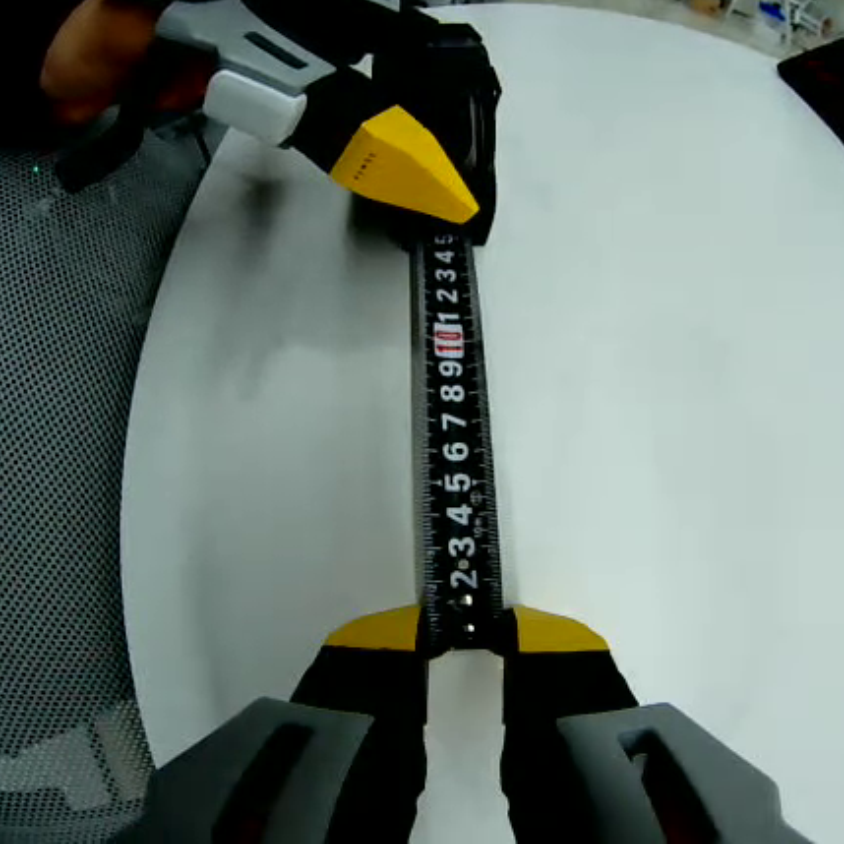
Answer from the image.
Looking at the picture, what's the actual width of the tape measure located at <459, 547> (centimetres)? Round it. Approximately 2 cm.
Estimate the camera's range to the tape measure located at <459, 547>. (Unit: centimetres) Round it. Approximately 12 cm.
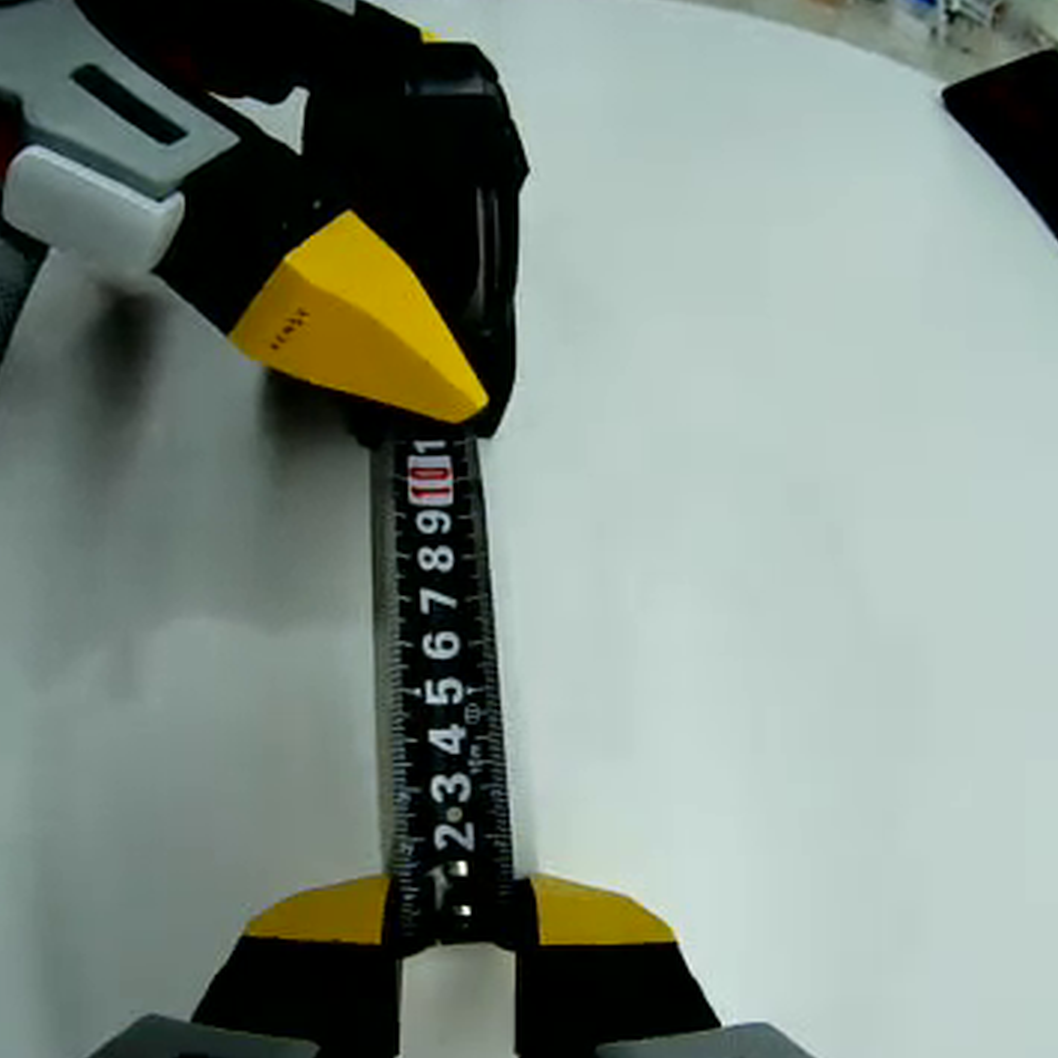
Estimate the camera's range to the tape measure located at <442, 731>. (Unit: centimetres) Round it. Approximately 12 cm.
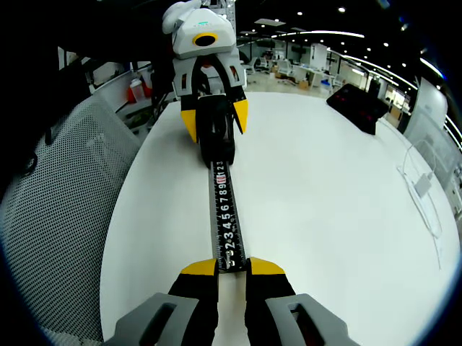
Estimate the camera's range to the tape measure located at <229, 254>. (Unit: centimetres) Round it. Approximately 12 cm.
